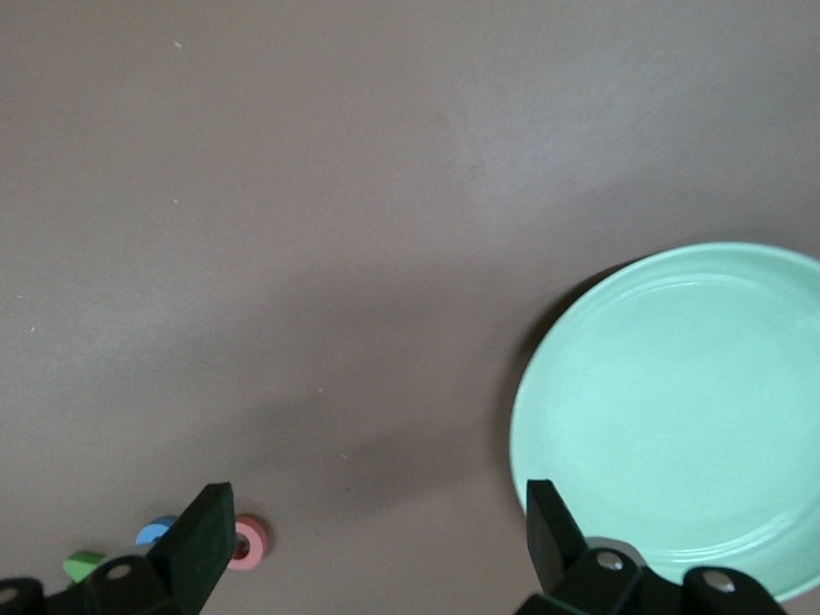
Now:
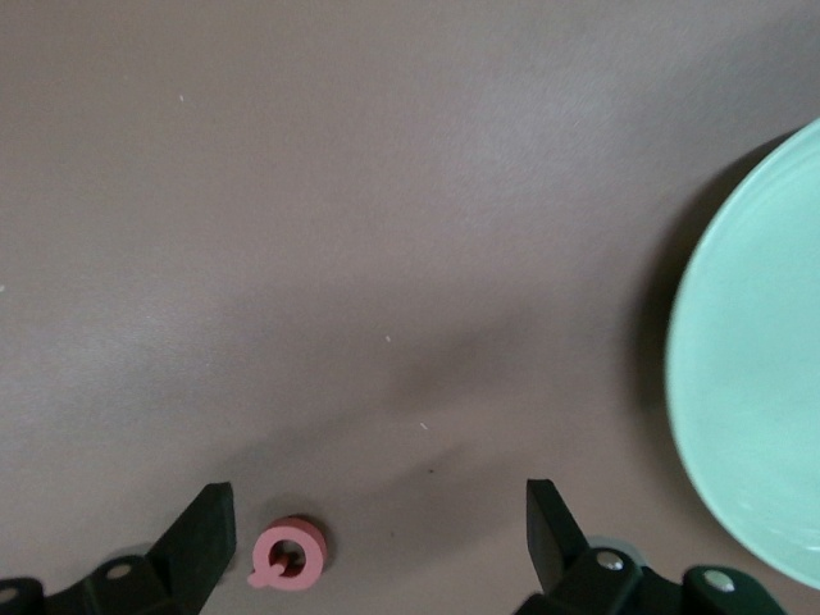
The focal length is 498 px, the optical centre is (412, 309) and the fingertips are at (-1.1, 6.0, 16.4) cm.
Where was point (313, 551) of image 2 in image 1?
[256, 541]
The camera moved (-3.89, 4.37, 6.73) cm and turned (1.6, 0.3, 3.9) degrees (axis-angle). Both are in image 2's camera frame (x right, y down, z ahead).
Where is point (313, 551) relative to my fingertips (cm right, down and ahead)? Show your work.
Same point in image 1: (256, 541)
Lens distortion: small
Corrected for the turn = (256, 541) rotated by (-1.6, -0.3, -3.9) degrees = (268, 569)
Parallax in x = 268 - 313 = -45 px
Pixels from centre = 268 - 412 = -144 px
Depth = (focal length * move right - pixels from centre * move ahead) / parallax = (498 * (-3.89) - (-144) * 6.73) / (-45) = (-1937.22 - (-969.12)) / (-45) = -968.1 / (-45) = 21.5 cm
Right of the camera = (x - centre x) * depth / focal length = (313 - 412) * 21.5 / 498 = -4.3 cm
Down from the camera = (y - centre y) * depth / focal length = (551 - 309) * 21.5 / 498 = 10.4 cm
From the fingertips = (right, down, depth) - fingertips = (-4.3, 10.4, 21.5) - (-1.1, 6.0, 16.4) = (-3.2, 4.4, 5.1) cm
Would closing now pinch that exact spot? no
